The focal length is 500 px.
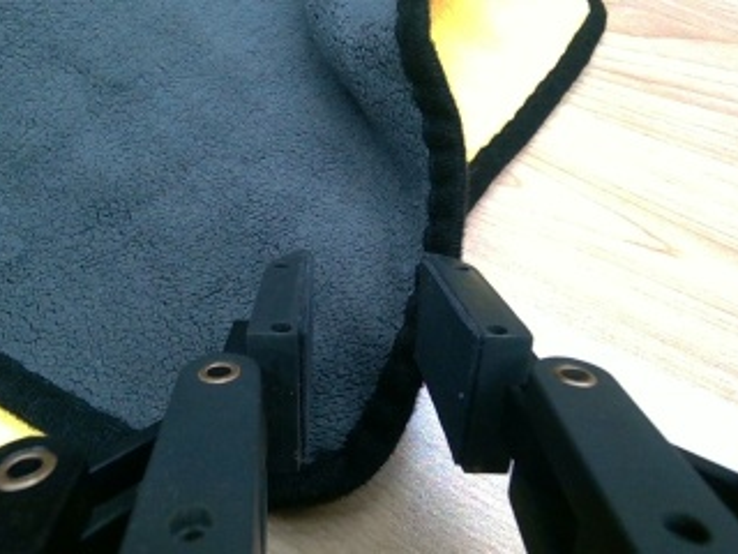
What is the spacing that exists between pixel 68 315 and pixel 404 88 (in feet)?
0.38

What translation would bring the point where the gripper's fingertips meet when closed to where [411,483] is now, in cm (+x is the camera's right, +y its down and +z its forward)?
(1.1, 3.9, 0.3)

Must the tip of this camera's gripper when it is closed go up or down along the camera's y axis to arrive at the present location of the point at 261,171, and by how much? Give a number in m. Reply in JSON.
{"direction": "up", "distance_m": 0.039}

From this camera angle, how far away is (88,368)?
9.9cm

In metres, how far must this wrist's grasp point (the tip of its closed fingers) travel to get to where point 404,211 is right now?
0.04

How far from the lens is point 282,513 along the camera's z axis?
0.10 m

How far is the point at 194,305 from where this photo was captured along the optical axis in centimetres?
11.2

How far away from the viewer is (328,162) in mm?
148

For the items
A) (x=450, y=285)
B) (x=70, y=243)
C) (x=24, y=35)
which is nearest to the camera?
(x=450, y=285)

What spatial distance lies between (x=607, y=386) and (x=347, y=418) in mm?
51

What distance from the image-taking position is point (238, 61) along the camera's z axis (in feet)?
0.56

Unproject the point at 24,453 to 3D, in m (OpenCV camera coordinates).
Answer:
(-0.040, 0.020, 0.054)

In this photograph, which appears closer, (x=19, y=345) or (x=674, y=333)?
(x=19, y=345)

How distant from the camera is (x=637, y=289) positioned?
5.98 inches

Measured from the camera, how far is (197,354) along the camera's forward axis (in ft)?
0.34

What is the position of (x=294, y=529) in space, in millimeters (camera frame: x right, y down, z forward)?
(-15, 50, 97)

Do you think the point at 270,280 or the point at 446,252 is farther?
the point at 446,252

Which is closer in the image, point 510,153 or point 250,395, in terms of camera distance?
point 250,395

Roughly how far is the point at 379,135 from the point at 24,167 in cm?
10.5

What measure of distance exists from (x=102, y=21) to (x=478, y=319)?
186mm

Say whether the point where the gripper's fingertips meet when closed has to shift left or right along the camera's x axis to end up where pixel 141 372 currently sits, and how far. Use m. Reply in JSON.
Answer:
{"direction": "left", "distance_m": 0.046}

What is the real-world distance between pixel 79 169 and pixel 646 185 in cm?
18.0

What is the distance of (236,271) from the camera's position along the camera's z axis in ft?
0.40

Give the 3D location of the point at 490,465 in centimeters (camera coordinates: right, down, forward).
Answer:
(1.9, 2.9, 7.9)

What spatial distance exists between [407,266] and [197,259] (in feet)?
0.17

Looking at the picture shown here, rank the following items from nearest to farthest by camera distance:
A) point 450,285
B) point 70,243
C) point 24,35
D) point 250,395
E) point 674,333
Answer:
point 250,395
point 450,285
point 70,243
point 674,333
point 24,35

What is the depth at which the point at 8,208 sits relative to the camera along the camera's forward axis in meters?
0.12
